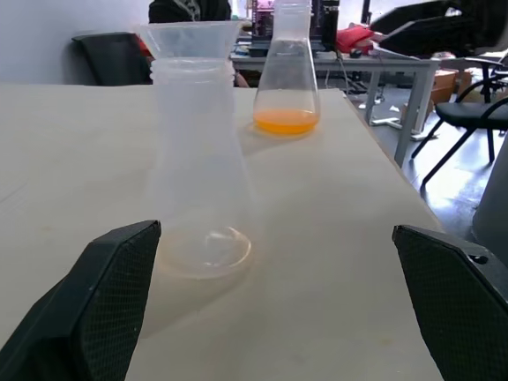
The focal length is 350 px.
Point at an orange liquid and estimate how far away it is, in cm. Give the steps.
Location: (289, 121)
Edge pixels: (255, 122), (317, 122)
Span in the image = 317 − 255 = 62 px
Real span ≈ 8.4 cm
Distance from the camera = focal length × real span / span in the image = 350 × 8.4 / 62 = 47.4 cm
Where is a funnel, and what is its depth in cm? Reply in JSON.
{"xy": [219, 41], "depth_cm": 16.2}
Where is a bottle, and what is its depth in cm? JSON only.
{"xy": [277, 88], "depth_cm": 44.2}
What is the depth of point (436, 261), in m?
0.081
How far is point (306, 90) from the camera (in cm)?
43.8
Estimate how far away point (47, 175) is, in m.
0.351
